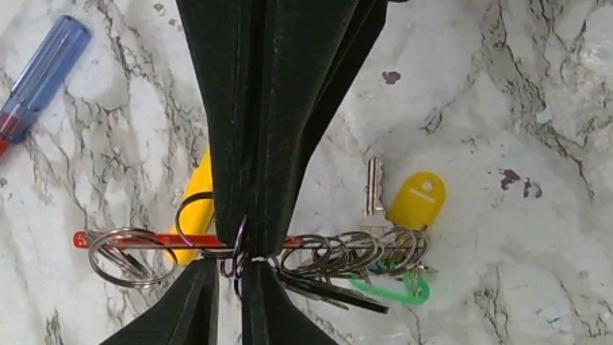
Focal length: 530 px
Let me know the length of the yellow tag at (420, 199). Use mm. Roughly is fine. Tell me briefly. About 30 millimeters.
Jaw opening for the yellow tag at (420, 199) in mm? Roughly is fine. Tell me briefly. Just about 21 millimeters.
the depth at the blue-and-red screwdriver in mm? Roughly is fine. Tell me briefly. 360 millimeters, roughly.
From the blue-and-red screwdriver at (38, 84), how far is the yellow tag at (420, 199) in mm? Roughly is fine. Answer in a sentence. That's roughly 261 millimeters.
